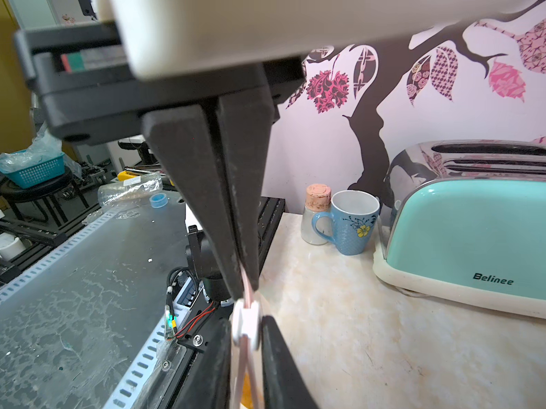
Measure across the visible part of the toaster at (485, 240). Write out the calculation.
True size ≈ 23.8 cm
Opposite edges: (477, 305), (499, 140)
Size in pixels = √((499 − 477)² + (305 − 140)²) = 166 px
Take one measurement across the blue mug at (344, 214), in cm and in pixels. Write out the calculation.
True size ≈ 8.7 cm
Opposite edges: (331, 203), (370, 235)
Size in pixels = √((370 − 331)² + (235 − 203)²) = 50 px
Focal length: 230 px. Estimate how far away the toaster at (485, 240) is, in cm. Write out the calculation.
Distance from the camera = focal length × true size ÷ size in pixels = 230 × 23.8 ÷ 166 = 33.0 cm
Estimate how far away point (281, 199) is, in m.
0.669
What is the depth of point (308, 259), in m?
0.470
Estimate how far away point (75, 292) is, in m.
0.453
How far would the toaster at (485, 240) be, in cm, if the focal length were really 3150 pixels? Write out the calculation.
Distance from the camera = focal length × true size ÷ size in pixels = 3150 × 23.8 ÷ 166 = 451.6 cm
